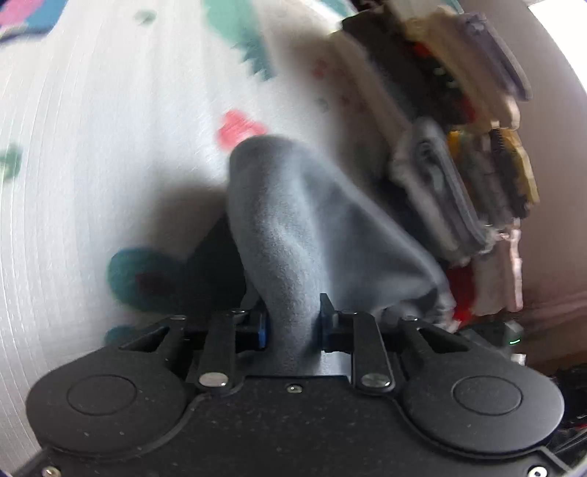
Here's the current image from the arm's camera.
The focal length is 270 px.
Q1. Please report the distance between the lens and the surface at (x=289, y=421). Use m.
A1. Roughly 0.049 m.

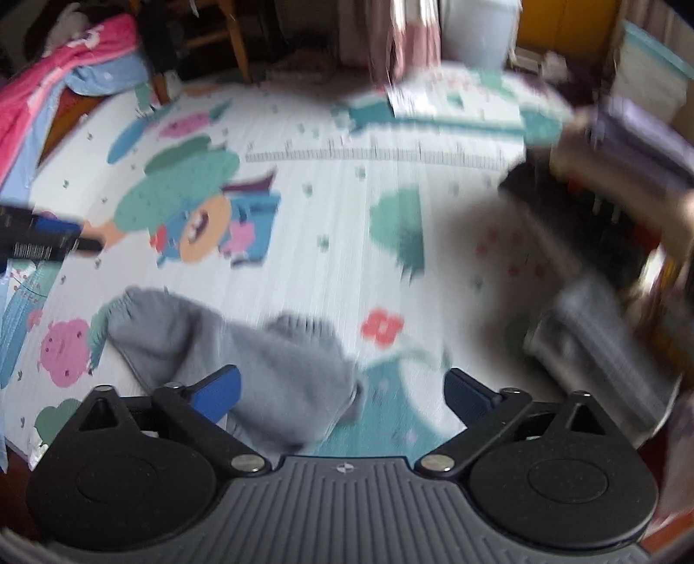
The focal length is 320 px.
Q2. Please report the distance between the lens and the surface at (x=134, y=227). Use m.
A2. Roughly 0.591 m.

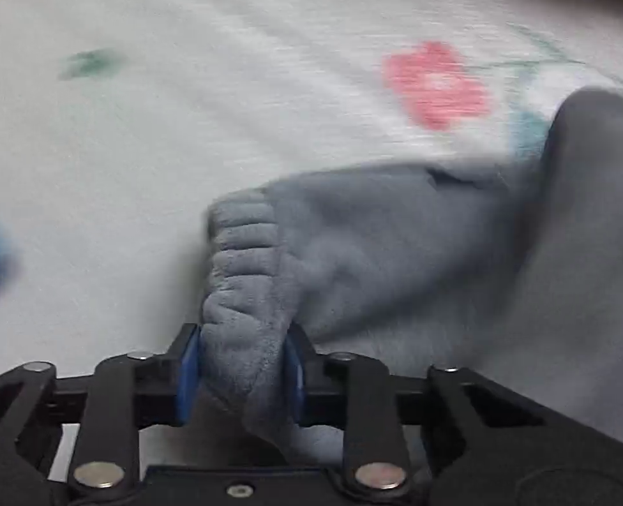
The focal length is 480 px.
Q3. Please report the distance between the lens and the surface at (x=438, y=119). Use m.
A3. Roughly 0.231 m.

